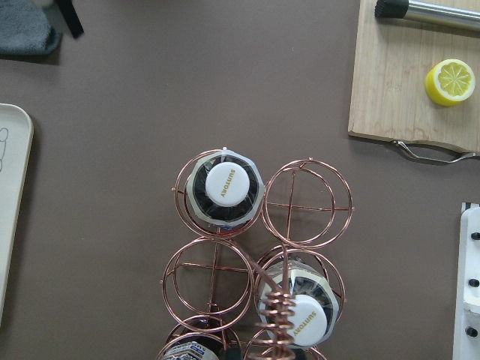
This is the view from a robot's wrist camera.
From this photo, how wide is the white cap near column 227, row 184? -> 3 centimetres.
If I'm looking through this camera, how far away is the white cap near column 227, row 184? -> 27 centimetres.
